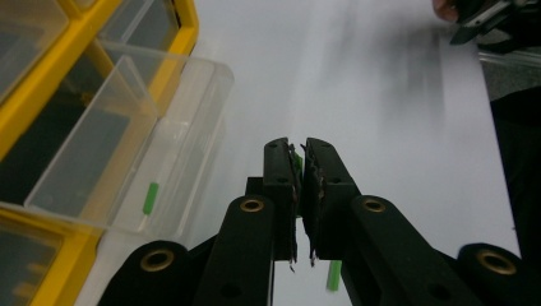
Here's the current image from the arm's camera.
Q1. For point 17,258 and the drawer at 126,147, which is farther from the camera? Tell me briefly.
A1. Farther: the drawer at 126,147

Q2. For this image, determine the depth of point 234,129. Give it in centimetres. Answer in a sentence.
A2. It's roughly 28.0 centimetres from the lens.

Q3. Guess how far point 262,72 is from the lens. Give it in centimetres. Tell me briefly.
A3. Close to 31.6 centimetres.

Q4. Could you work out the distance between the drawer at 126,147 and point 17,258, in centimetres? Tell me briefly.
A4. approx 9.8 centimetres

Q5. What is the depth value of point 528,157, in centimetres? Answer in a sentence.
A5. It's about 31.7 centimetres away.

